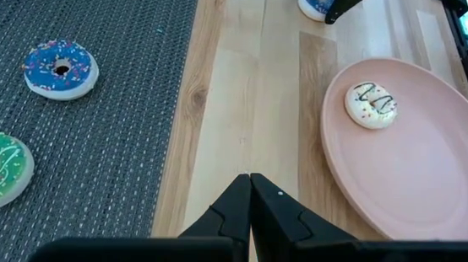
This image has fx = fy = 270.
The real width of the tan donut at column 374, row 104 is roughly 5 cm.
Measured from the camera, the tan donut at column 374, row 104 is 27 cm away.
